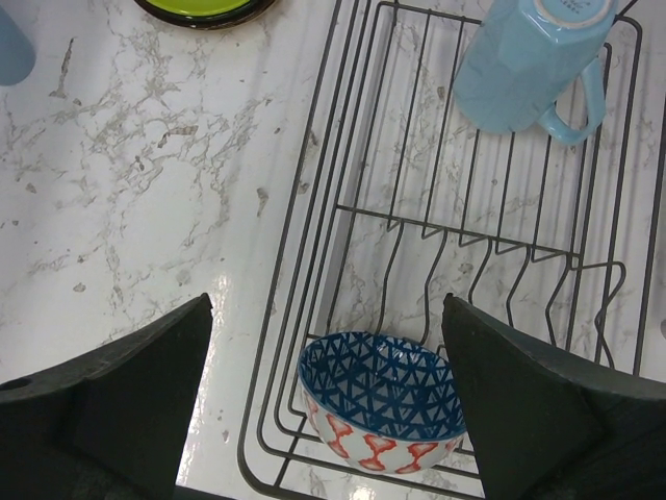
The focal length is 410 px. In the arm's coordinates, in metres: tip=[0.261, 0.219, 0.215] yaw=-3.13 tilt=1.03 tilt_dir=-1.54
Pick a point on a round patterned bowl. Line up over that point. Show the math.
Round patterned bowl: at (382, 403)
Going straight down, the gripper lands at: (335, 313)
Offset right in the picture ≈ 0.036 m
Offset up in the picture ≈ -0.068 m
Picture right, in the arm's axes = (cos(yaw), sin(yaw)) = (cos(-3.13), sin(-3.13)) = (-1.000, -0.012)
Picture up, in the arm's axes = (-sin(yaw), cos(yaw)) = (0.012, -1.000)
Move = offset right × picture right + offset up × picture up = 0.036 × (-1.000, -0.012) + (-0.068) × (0.012, -1.000) = (-0.037, 0.068) m
New position = tip + move = (0.261, 0.219) + (-0.037, 0.068) = (0.224, 0.287) m
Distance to move = √((-0.037)² + 0.068²) = 0.077 m
Lined up to begin with (within 0.02 m)? 0.077 ≥ 0.02, so no
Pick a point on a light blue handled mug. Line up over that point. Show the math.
Light blue handled mug: at (533, 46)
Going straight down, the gripper lands at: (335, 313)
Offset right in the picture ≈ 0.125 m
Offset up in the picture ≈ 0.161 m
Picture right, in the arm's axes = (cos(yaw), sin(yaw)) = (cos(-3.13), sin(-3.13)) = (-1.000, -0.012)
Picture up, in the arm's axes = (-sin(yaw), cos(yaw)) = (0.012, -1.000)
Move = offset right × picture right + offset up × picture up = 0.125 × (-1.000, -0.012) + 0.161 × (0.012, -1.000) = (-0.123, -0.163) m
New position = tip + move = (0.261, 0.219) + (-0.123, -0.163) = (0.138, 0.056) m
Distance to move = √((-0.123)² + (-0.163)²) = 0.204 m
Lined up to begin with (within 0.02 m)? 0.204 ≥ 0.02, so no
